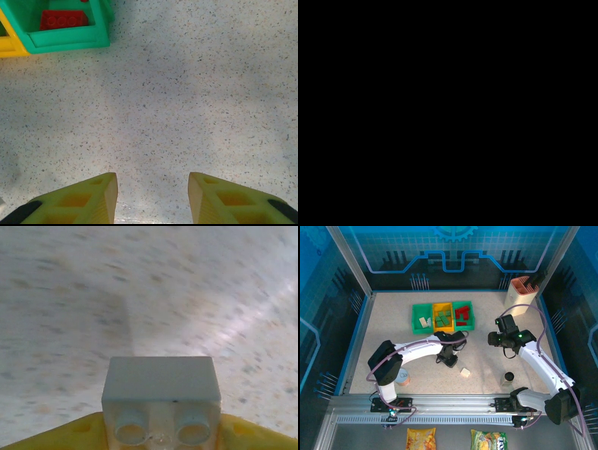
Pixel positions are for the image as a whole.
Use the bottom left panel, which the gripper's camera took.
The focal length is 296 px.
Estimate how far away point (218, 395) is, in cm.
7.9
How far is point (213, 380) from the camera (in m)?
0.084
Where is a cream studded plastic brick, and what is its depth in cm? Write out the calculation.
Pixel: (161, 391)
Edges: (105, 418), (219, 418)
Span in pixels = 219 - 105 = 114 px
Real span ≈ 3.1 cm
Distance = focal length * real span / span in pixels = 296 * 3.1 / 114 = 8.0 cm
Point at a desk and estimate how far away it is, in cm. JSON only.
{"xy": [67, 254], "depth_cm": 12.0}
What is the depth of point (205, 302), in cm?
12.8
